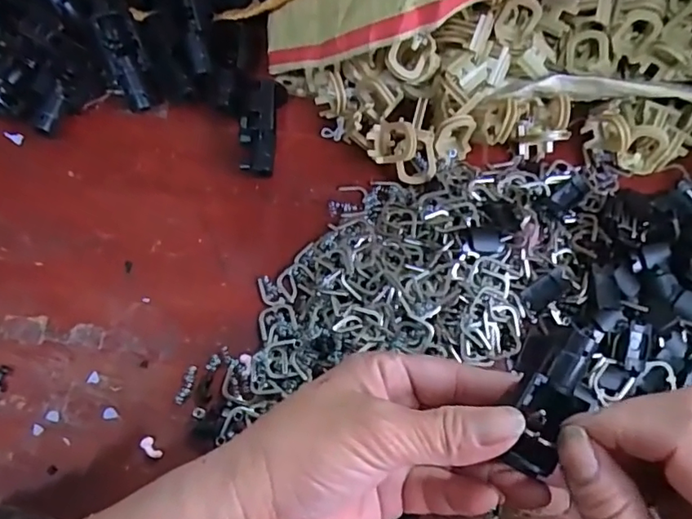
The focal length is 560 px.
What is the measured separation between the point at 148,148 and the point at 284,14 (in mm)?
107

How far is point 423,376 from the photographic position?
0.727 ft

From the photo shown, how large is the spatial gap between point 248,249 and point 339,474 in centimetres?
14.0

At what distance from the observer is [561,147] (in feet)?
1.059

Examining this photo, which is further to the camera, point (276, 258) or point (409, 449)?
point (276, 258)

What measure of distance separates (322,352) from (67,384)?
0.123 m

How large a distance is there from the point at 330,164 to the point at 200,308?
0.108 metres

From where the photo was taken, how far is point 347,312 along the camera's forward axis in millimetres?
271

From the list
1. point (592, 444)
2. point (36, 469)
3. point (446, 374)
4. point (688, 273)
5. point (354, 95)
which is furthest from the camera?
point (354, 95)

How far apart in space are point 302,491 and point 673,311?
20.9 cm

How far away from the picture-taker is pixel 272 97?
298mm

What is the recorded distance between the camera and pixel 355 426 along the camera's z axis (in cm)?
18.9

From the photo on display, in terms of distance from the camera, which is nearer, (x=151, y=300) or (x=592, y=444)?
(x=592, y=444)

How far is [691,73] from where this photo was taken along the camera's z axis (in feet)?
1.038

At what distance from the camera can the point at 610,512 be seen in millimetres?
177

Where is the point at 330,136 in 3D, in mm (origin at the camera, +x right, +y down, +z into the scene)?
(-9, -71, 320)

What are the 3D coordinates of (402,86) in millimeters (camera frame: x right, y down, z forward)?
(32, -98, 317)

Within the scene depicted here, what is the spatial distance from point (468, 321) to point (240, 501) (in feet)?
0.472

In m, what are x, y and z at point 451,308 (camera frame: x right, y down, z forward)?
(0.052, 0.024, 0.279)

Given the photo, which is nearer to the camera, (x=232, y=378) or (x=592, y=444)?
(x=592, y=444)

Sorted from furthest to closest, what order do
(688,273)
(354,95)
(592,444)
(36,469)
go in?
(354,95) → (688,273) → (36,469) → (592,444)

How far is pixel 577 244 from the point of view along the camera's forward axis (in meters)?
0.299

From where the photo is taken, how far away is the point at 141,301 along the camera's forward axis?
0.279 meters
